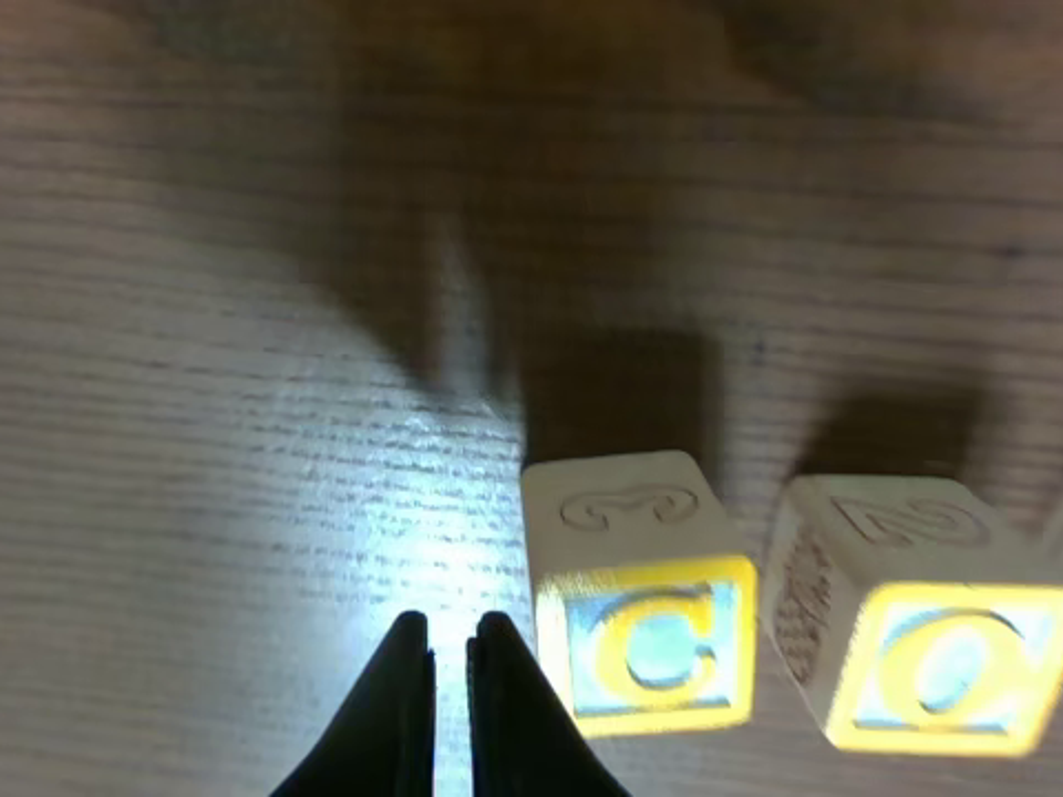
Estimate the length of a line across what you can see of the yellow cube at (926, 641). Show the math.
Actual size ~ 4.2 cm
Endpoints: (922, 754), (934, 479)
Size in pixels = sqrt((934 - 922)**2 + (754 - 479)**2) = 275 px
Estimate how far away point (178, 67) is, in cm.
10.0
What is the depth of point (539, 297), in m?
0.111
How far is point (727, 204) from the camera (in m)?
0.105
